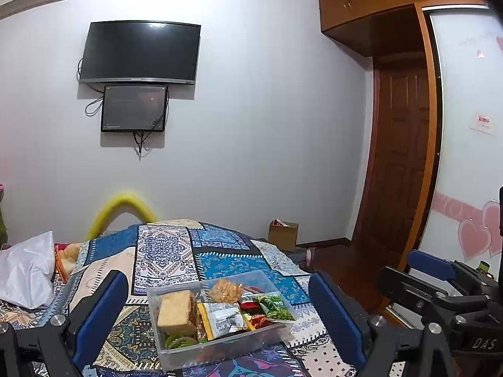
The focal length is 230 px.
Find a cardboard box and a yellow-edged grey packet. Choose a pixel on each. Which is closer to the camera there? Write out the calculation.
Cardboard box: at (282, 234), depth ~ 151.4 cm
Yellow-edged grey packet: at (222, 319), depth ~ 33.8 cm
Compare the depths: 33.8 < 151.4
Answer: yellow-edged grey packet
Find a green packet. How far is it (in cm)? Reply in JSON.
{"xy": [275, 306], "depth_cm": 36.5}
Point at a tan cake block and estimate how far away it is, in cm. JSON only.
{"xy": [178, 308], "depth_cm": 35.5}
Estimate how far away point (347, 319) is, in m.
0.076
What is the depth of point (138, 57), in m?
1.094
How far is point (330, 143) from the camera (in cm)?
177.9
